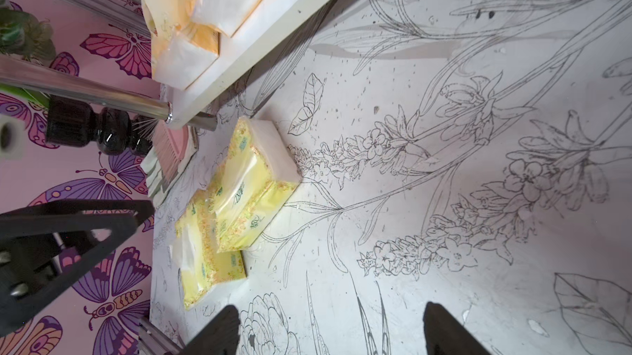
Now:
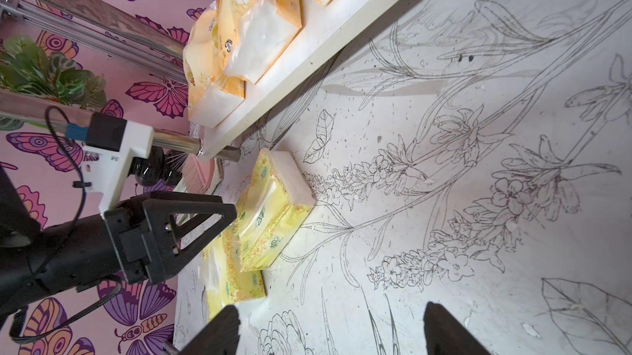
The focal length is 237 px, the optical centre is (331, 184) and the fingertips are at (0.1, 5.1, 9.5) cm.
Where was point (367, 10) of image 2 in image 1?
out of view
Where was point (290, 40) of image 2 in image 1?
out of view
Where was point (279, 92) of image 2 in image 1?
[260, 48]
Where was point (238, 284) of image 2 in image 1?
[215, 265]
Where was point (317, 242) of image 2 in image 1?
[302, 223]
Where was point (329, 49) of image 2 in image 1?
out of view
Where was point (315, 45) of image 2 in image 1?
out of view
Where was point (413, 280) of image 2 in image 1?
[408, 268]
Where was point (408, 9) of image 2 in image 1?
out of view
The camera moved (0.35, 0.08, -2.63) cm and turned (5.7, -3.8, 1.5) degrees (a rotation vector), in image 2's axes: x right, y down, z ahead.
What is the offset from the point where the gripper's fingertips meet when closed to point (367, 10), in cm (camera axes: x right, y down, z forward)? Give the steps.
In image 1: out of view, so can't triangulate
Depth by eye: about 17.6 cm
Right of the camera: about 2.7 cm
Down from the camera: about -12.1 cm
From the fingertips = (right, down, depth) - fingertips = (2.7, -12.1, 17.6) - (0.1, 5.1, 9.5) = (2.6, -17.2, 8.1) cm
Between the fingers? no
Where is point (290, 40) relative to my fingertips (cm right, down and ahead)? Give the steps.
In image 1: out of view, so can't triangulate
Depth by eye: about 23.6 cm
Right of the camera: about -4.1 cm
Down from the camera: about -13.4 cm
From the fingertips = (right, down, depth) - fingertips = (-4.1, -13.4, 23.6) - (0.1, 5.1, 9.5) = (-4.2, -18.5, 14.1) cm
Between the fingers? no
